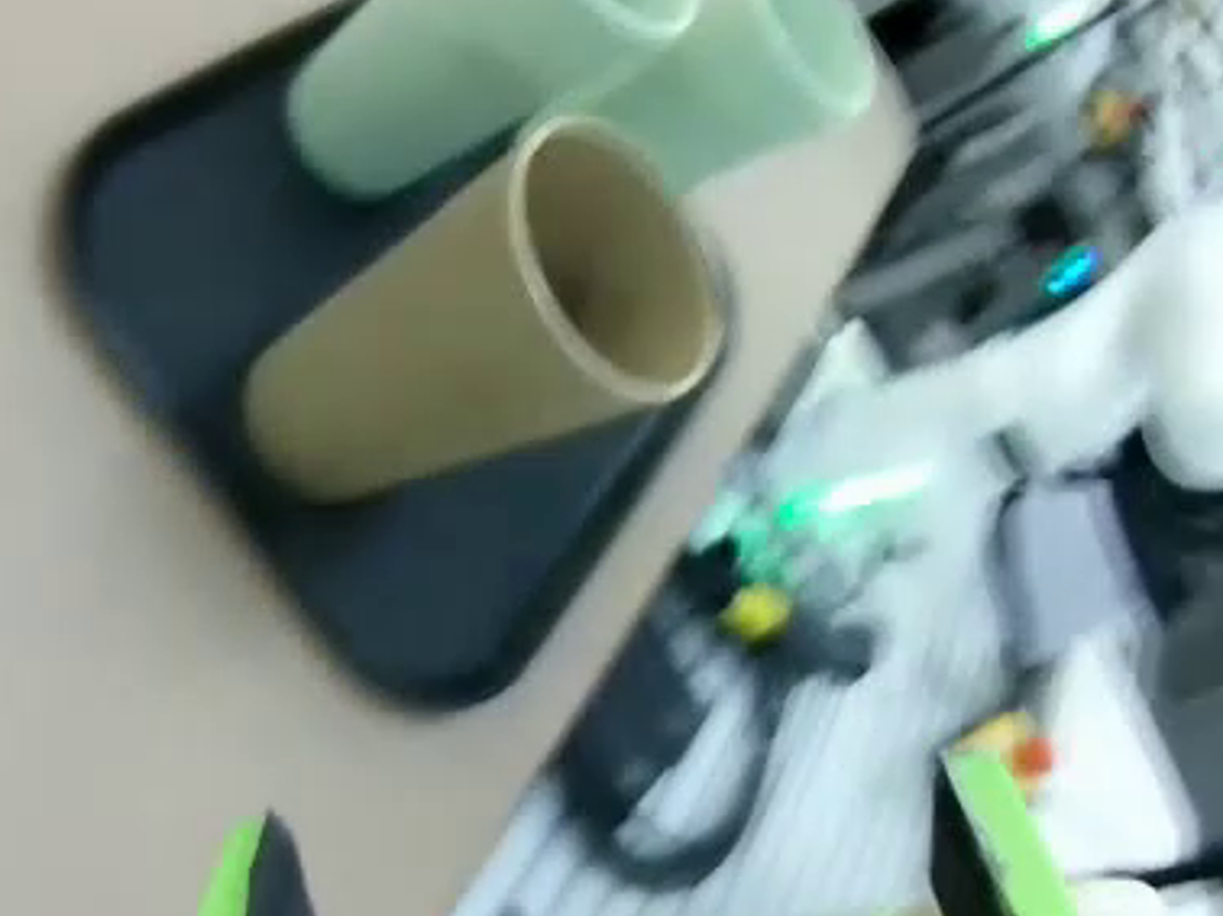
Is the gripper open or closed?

The gripper is open.

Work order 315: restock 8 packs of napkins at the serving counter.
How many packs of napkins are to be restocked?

8 packs

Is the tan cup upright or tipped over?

upright

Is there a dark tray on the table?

Yes, there is a dark tray on the table.

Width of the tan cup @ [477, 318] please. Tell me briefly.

Probably around 2.9 inches.

